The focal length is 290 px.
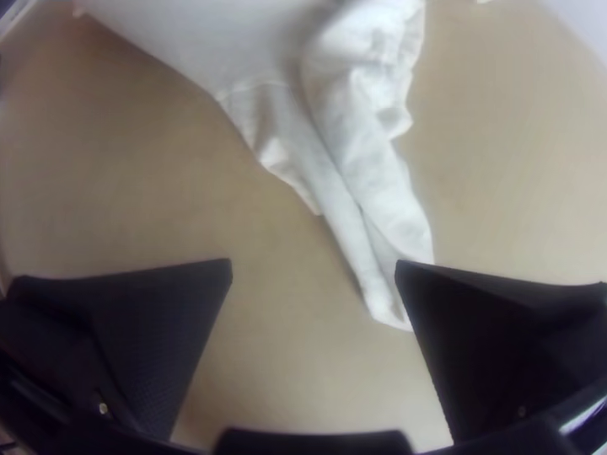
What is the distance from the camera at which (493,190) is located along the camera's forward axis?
181 millimetres

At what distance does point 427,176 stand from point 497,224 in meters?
0.066

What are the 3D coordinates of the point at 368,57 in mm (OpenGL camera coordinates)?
(43, 112, -164)

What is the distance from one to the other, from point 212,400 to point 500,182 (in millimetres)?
259

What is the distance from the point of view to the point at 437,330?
0.256 feet

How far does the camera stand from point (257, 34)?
201mm

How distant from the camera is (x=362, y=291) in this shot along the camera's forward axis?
0.173m

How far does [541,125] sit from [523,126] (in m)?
0.028

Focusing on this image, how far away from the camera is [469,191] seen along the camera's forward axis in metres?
0.181

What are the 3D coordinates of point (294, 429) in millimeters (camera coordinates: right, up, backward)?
(-7, -137, -160)

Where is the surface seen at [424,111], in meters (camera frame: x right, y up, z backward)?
(0.091, 0.085, -0.191)

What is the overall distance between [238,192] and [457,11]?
290mm

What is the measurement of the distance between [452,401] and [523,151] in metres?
0.215

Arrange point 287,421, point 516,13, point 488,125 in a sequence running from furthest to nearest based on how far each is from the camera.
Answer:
1. point 516,13
2. point 488,125
3. point 287,421

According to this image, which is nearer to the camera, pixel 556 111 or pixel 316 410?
pixel 316 410

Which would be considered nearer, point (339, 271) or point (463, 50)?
point (339, 271)

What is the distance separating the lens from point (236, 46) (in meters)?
0.199

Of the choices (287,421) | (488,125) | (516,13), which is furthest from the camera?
(516,13)

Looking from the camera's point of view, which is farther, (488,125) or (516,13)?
(516,13)

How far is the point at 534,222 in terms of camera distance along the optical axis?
17.6 centimetres

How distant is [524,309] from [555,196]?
0.724 ft

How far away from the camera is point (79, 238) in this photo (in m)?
0.182

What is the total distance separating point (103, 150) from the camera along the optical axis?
19.3 centimetres
